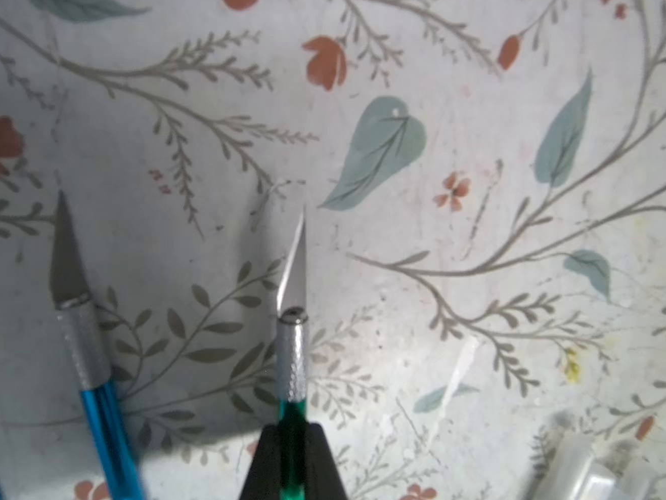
I'm checking: the counter @ (487, 102) further than 0.05 metres from the camera? Write 1 for yes and 0 for no.
1
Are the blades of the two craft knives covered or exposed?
Both blades are exposed.
Compute the norm of the vector from the spot at (312, 215) to the counter @ (487, 102). (Unit: metres)
Roughly 0.057 metres.
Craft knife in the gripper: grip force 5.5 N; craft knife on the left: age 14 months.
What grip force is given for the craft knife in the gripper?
5.5 N
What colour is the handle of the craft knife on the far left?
Blue
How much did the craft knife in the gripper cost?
I can't tell its price from the photo.
